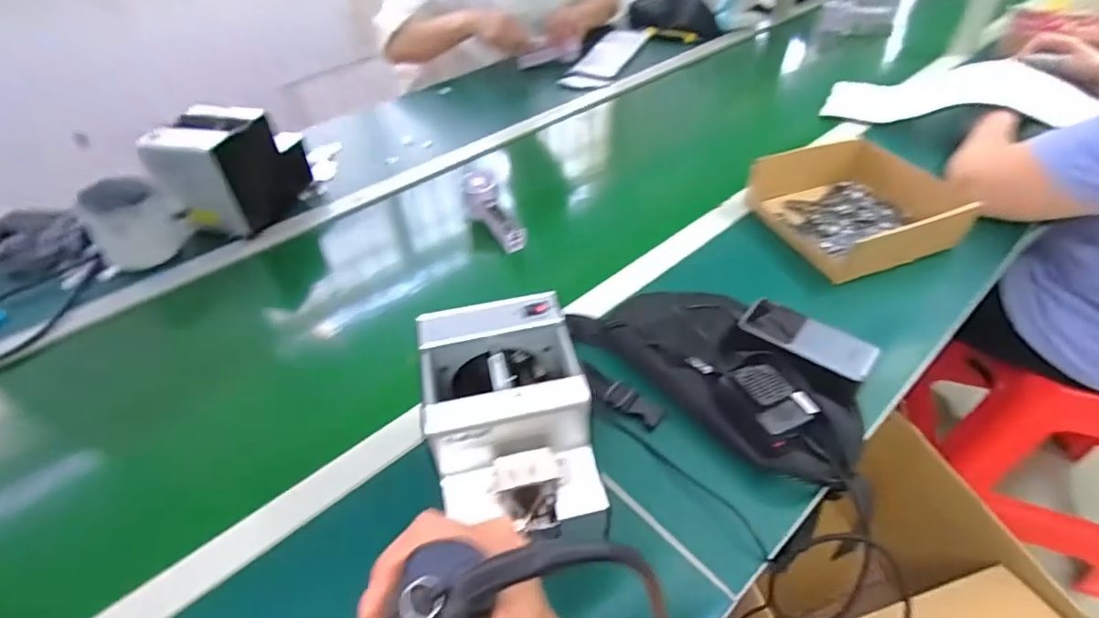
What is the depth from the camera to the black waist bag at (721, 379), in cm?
56.6
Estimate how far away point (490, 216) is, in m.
0.77
